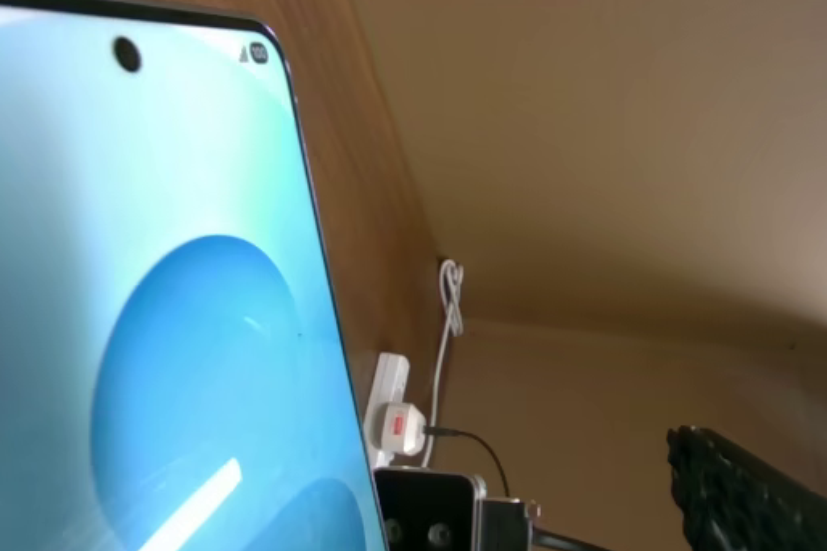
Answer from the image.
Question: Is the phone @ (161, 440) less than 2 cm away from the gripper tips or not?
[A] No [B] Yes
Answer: A

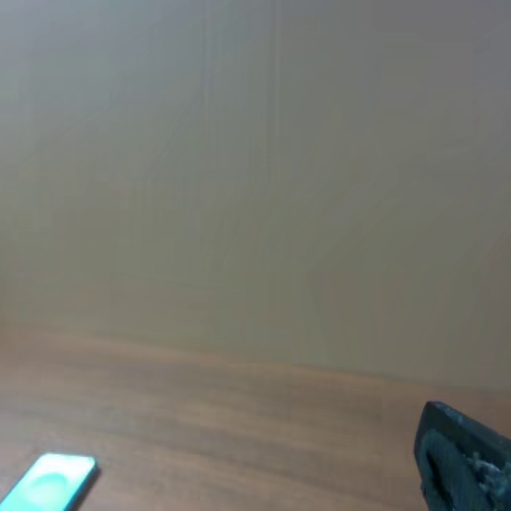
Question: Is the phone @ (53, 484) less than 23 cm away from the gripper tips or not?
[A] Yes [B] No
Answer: B

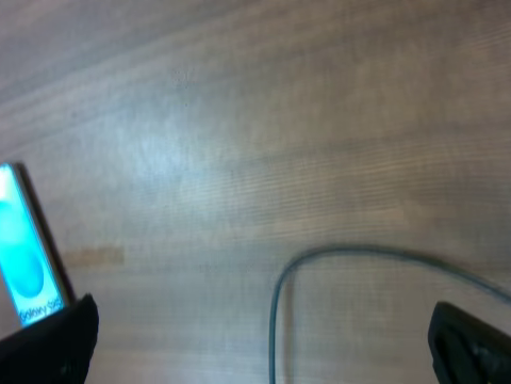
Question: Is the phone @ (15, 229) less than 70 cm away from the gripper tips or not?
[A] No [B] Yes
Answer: B

